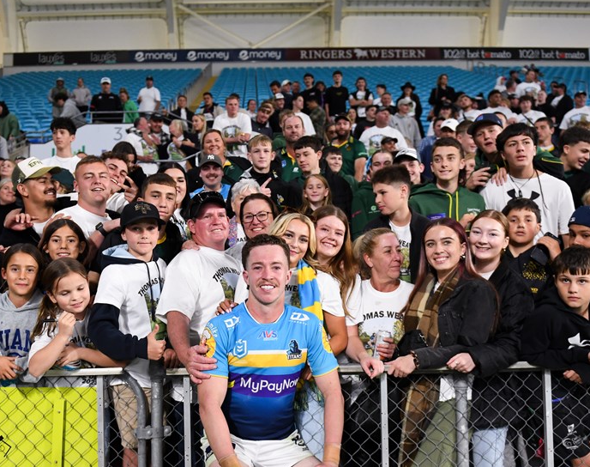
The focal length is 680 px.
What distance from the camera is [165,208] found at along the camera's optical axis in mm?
4353

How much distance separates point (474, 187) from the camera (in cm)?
517

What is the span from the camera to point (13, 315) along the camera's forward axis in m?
3.59

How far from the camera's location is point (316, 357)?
318 centimetres

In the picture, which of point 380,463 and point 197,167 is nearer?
point 380,463

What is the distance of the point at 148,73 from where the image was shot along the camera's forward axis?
21391 mm

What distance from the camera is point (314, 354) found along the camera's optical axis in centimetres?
319

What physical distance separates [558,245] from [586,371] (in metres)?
1.14

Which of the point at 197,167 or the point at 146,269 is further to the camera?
the point at 197,167

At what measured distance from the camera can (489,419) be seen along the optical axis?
3.38m

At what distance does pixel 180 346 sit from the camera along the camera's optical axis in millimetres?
3335

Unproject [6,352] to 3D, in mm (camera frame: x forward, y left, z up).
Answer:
(3558, 1538, -633)

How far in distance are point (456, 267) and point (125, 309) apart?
1797 millimetres

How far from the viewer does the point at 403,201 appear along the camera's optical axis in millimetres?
4448

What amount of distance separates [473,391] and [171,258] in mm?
2028

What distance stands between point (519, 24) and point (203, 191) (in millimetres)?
22271

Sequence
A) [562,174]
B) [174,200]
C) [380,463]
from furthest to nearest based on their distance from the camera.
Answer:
[562,174], [174,200], [380,463]

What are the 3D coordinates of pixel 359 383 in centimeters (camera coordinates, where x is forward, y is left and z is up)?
(342, -33, -76)

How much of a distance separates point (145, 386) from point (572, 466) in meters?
2.22

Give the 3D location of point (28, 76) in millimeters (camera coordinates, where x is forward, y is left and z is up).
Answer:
(21099, 8346, 4904)

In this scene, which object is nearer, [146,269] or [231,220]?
[146,269]

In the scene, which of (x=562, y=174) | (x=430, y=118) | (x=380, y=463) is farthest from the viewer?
(x=430, y=118)

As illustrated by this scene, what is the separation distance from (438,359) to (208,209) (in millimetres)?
1564
